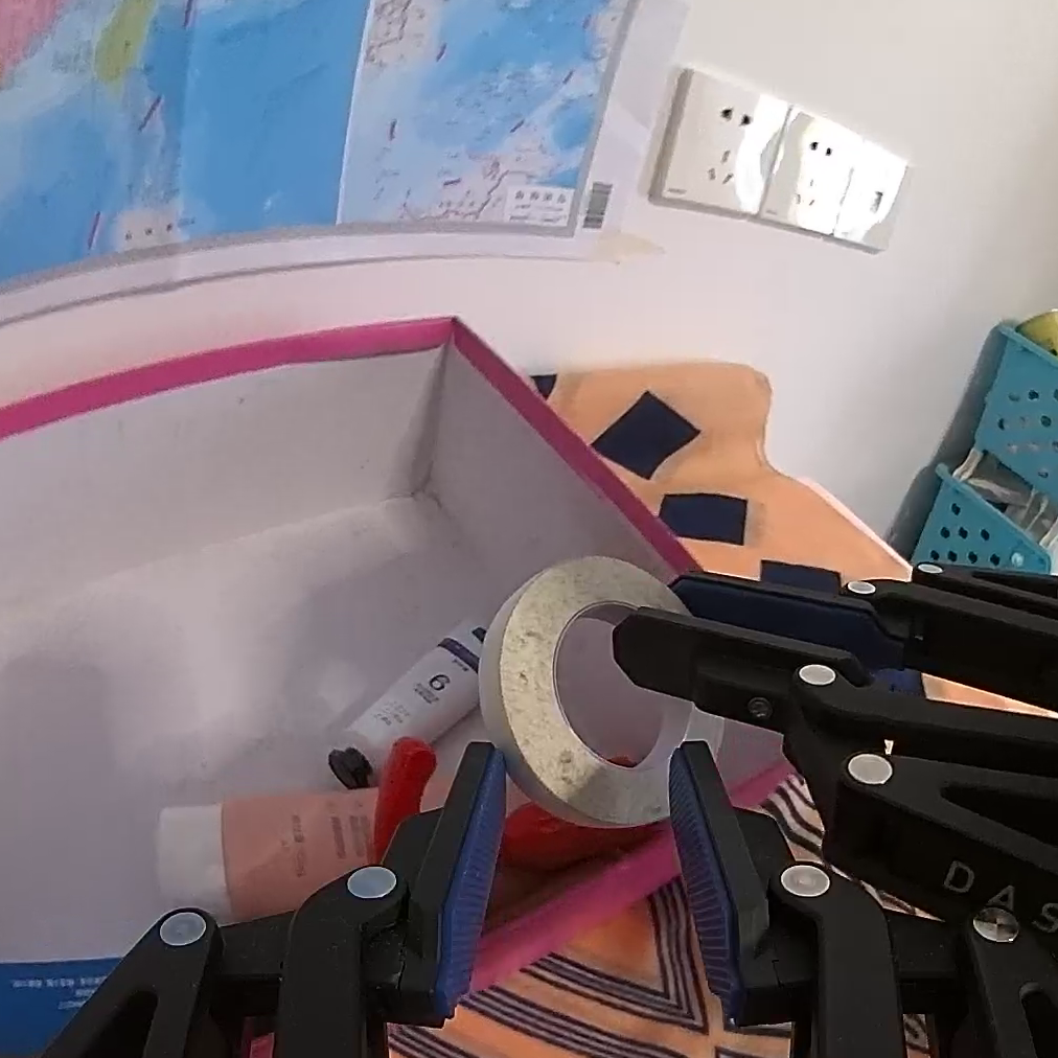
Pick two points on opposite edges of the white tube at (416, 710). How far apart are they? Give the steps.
Physical size ≈ 2.6 cm
Endpoints: (394, 684), (439, 735)
Size in pixels = sqrt((439 - 394)^2 + (735 - 684)^2) = 68 px
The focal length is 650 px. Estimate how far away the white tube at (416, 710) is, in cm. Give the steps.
Depth = focal length * physical size / size in pixels = 650 * 2.6 / 68 = 24.9 cm
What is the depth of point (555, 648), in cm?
13.0
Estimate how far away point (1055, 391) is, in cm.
59.9
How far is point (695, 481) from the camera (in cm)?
43.7
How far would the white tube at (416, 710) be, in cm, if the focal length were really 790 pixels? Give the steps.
Depth = focal length * physical size / size in pixels = 790 * 2.6 / 68 = 30.2 cm
